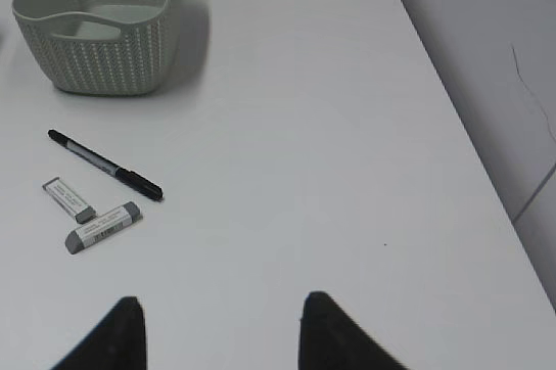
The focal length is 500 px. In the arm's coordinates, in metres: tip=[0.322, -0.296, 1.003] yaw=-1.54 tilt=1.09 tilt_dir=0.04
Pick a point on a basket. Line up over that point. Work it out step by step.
Basket: pixel (94, 45)
Spot straight below the gripper: below the image
Error right in the image: about -0.117 m
Error up in the image: about 0.367 m
Image right, in the arm's axes = (cos(yaw), sin(yaw)) = (cos(-1.54), sin(-1.54)) = (0.031, -1.000)
Image up, in the arm's axes = (-sin(yaw), cos(yaw)) = (1.000, 0.031)
Move = error right * image right + error up * image up = -0.117 * (0.031, -1.000) + 0.367 * (1.000, 0.031) = (0.363, 0.128) m
Target = tip + move = (0.322, -0.296) + (0.363, 0.128) = (0.685, -0.168) m
Length of the move = sqrt(0.363^2 + 0.128^2) = 0.385 m
Already lined up (within 0.02 m)? 0.385 >= 0.02, so no
